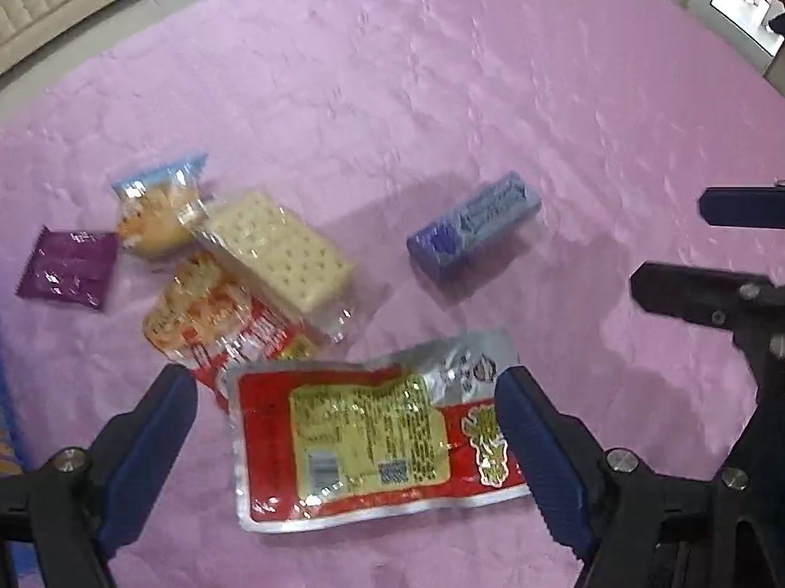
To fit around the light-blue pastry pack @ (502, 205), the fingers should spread one inch.
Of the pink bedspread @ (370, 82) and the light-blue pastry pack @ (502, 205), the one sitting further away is the pink bedspread.
